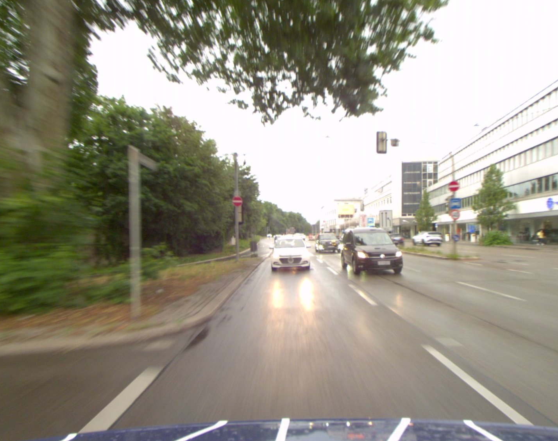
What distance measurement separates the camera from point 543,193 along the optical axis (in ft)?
120

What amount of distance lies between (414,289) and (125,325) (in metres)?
7.53

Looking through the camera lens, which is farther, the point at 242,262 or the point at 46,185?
the point at 242,262

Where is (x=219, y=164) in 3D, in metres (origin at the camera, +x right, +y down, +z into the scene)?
(-5.44, -4.93, 32.57)

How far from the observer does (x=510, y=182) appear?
43.3 meters

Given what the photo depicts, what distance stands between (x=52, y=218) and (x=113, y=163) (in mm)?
17273

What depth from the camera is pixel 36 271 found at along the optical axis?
6.52 metres

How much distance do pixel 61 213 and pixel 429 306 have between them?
7.54 metres

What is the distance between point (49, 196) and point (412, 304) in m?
7.93

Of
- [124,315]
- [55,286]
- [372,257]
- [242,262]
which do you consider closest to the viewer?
[55,286]

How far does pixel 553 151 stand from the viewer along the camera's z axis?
35.4 m

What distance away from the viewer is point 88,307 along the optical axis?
7442 millimetres

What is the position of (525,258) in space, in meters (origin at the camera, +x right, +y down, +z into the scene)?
(13.67, 2.13, 19.41)

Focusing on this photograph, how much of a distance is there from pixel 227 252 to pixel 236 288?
25.4m

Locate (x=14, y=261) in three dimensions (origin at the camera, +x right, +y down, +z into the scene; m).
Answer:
(-5.00, 0.79, 6.79)

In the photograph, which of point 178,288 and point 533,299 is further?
point 178,288

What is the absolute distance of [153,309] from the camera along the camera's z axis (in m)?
7.75

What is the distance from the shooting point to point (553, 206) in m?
34.4

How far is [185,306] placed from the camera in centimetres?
804

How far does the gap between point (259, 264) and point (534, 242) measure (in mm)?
35109

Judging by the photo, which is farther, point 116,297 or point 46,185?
point 116,297

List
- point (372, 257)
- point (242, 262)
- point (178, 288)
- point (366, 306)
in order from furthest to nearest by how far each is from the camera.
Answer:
point (242, 262) > point (372, 257) > point (178, 288) > point (366, 306)

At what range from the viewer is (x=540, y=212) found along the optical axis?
36.9 metres
